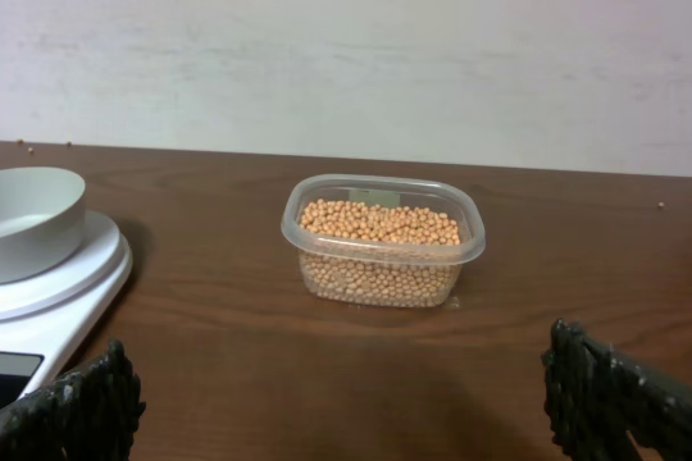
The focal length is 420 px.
If the hand keeps moving straight where it points, how far until the fingertips are level with the white scale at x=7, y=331?
Answer: 155 mm
How far sideways must you move the gripper to be aligned with the white scale?
Answer: Left by 222 mm
